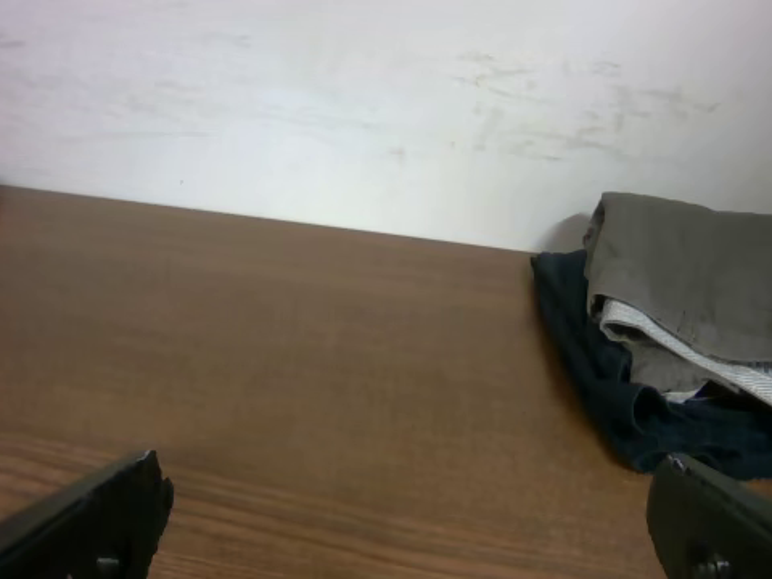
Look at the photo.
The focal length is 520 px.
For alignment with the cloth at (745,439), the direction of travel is right.
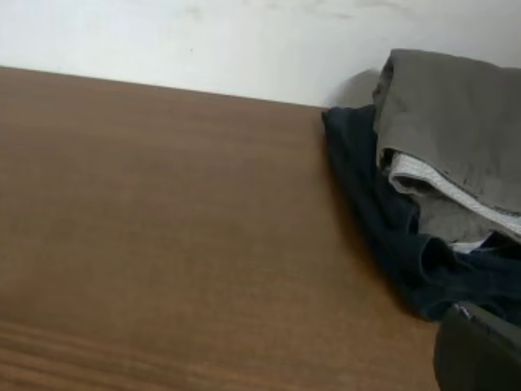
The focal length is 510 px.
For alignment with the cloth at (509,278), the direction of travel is right.
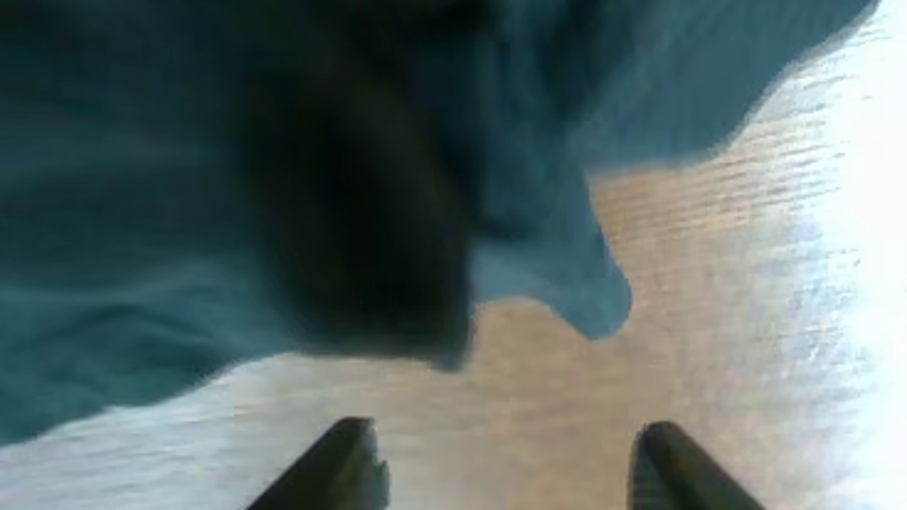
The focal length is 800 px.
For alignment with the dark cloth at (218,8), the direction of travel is left.
